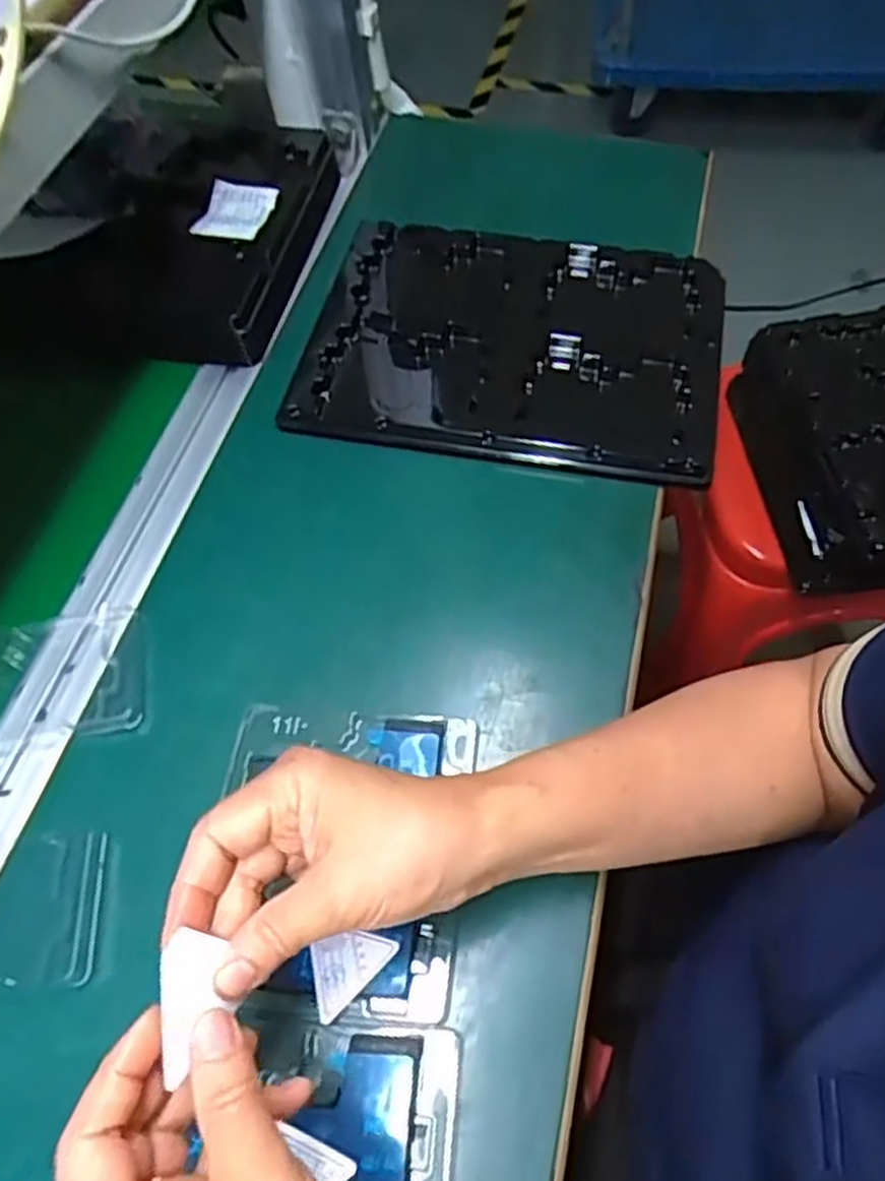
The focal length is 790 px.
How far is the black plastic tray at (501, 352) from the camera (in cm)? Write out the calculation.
Opposite edges: (308, 339), (718, 395)
True size ~ 30.3 cm
Apparent size = sqrt((718 - 308)**2 + (395 - 339)**2) = 414 px
Depth = focal length * true size / apparent size = 790 * 30.3 / 414 = 57.8 cm
